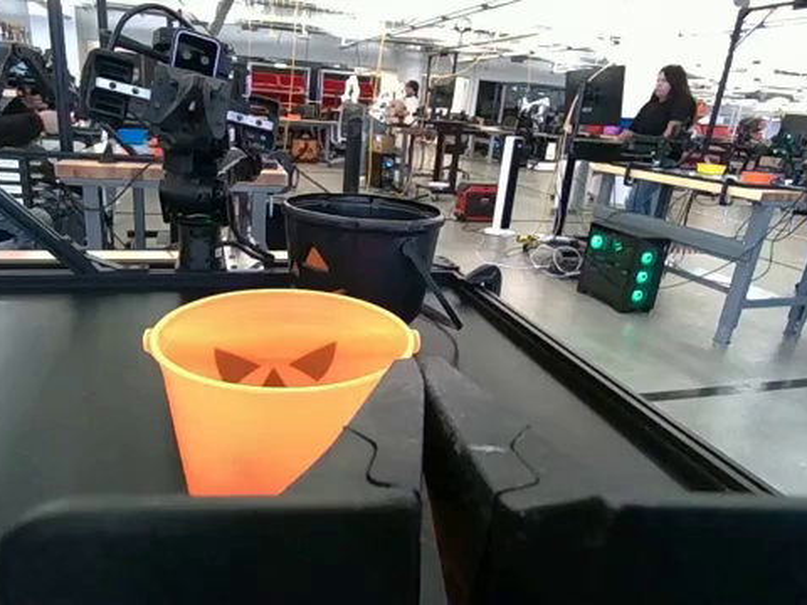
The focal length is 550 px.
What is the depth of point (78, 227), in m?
2.176
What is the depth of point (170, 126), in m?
0.530
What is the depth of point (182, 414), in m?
0.273
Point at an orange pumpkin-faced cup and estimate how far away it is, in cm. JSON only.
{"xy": [276, 358], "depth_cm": 38.0}
